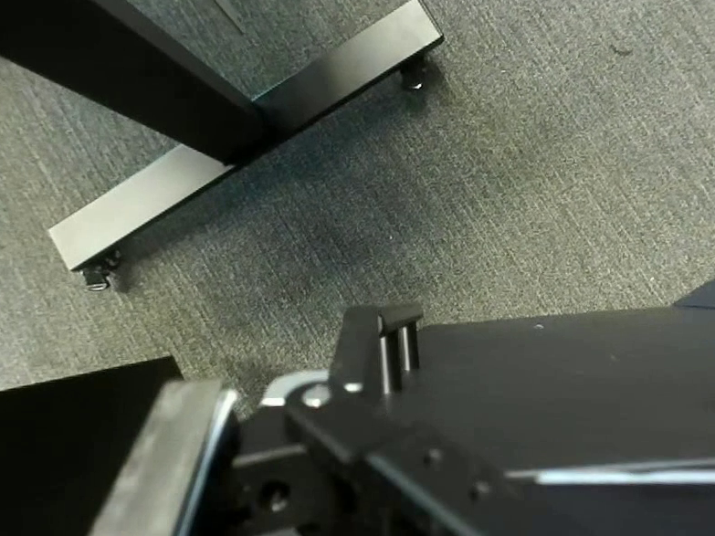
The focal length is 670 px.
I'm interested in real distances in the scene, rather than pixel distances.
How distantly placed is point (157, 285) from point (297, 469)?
3.159 ft

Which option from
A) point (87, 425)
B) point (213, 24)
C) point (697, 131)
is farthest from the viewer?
point (213, 24)

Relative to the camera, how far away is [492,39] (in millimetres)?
938

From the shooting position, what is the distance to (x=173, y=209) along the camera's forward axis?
0.975 meters

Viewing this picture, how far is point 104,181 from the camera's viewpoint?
105.2 centimetres

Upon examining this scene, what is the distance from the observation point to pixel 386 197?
96.5 cm

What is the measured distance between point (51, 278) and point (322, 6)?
567 mm

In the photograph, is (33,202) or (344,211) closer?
(344,211)

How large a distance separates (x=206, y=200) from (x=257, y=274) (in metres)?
0.132

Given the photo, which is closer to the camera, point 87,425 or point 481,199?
point 87,425

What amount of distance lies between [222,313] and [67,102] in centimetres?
39.6

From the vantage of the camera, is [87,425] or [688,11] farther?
[688,11]

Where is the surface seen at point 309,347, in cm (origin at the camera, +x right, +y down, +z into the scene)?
(-6.7, 11.5, 98.5)

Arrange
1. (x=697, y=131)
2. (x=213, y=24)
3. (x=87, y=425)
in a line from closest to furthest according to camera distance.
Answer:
(x=87, y=425) < (x=697, y=131) < (x=213, y=24)

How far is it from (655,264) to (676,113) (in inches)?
8.38

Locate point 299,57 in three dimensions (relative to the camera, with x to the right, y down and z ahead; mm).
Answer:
(-83, -307, 996)

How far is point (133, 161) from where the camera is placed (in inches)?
41.10

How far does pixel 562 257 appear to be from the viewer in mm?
913

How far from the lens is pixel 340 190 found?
0.979 metres

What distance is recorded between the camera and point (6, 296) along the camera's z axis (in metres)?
1.080

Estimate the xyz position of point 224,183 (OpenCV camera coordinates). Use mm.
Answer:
(-191, -124, 1014)

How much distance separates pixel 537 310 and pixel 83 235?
64.0cm

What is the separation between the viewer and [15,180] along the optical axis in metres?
1.082
